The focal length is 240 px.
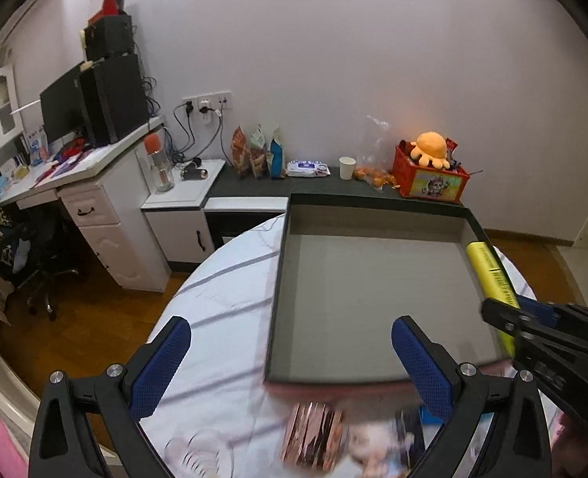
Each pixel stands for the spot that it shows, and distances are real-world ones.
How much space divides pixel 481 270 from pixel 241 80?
1103 millimetres

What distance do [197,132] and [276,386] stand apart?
1192 mm

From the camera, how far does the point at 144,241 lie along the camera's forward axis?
95.0 cm

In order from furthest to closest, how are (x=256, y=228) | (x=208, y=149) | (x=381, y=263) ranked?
(x=208, y=149) > (x=256, y=228) > (x=381, y=263)

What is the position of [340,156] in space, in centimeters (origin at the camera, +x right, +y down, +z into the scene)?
(22.6, -40.1, 112.3)

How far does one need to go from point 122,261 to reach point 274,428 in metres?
1.099

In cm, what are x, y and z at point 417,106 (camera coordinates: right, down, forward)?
(57.5, -61.9, 89.8)

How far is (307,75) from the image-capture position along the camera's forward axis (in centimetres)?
86.7

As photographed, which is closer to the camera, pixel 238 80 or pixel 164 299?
pixel 238 80

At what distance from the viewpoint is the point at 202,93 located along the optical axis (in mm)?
931

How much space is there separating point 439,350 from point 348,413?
0.505 ft

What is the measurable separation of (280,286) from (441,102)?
3.857ft

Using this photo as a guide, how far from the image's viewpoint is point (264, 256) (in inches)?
12.40

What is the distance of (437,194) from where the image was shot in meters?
0.966

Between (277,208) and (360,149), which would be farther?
(360,149)

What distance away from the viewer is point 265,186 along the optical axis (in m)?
1.029

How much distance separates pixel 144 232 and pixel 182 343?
3.458ft

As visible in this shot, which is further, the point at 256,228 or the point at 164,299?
the point at 164,299

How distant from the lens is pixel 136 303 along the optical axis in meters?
1.044

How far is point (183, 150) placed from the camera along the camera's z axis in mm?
1118

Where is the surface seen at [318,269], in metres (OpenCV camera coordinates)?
(0.030, 0.038, 0.297)

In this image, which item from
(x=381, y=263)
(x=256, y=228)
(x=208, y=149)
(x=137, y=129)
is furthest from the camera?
(x=208, y=149)

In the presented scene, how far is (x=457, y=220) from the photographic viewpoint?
0.319m
